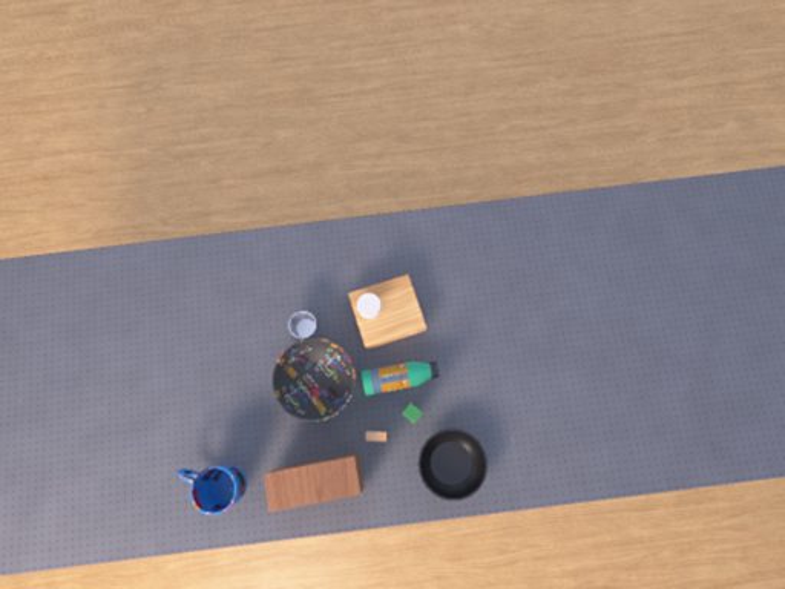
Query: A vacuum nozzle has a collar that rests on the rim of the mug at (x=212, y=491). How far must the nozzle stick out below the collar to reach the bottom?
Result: 0.082 m
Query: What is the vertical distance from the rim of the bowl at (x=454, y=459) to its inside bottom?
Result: 0.032 m
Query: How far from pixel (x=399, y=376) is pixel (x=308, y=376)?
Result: 0.172 m
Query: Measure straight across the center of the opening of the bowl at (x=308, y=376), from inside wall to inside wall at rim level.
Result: 0.142 m
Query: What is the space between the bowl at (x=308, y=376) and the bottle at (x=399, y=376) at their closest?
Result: 0.013 m
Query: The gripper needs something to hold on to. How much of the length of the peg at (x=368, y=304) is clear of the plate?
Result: 0.025 m
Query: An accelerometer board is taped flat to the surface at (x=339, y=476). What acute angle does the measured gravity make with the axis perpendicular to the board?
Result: 0°
